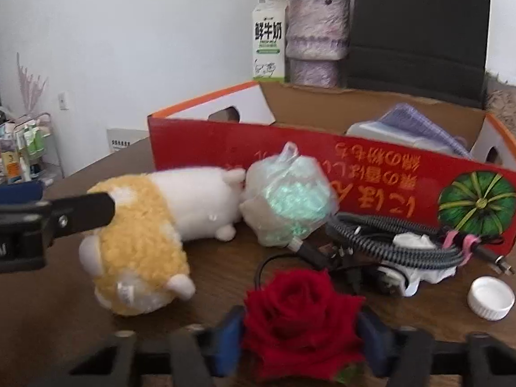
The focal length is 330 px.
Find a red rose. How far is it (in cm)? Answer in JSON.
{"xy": [299, 324], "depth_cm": 11.9}
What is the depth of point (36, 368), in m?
0.129
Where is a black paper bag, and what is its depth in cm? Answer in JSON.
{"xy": [421, 15], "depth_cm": 46.4}
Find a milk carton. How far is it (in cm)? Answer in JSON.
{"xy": [269, 13], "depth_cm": 58.1}
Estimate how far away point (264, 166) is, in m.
0.201
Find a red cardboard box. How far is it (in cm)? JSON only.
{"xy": [257, 128], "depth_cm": 23.5}
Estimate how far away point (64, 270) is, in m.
0.200
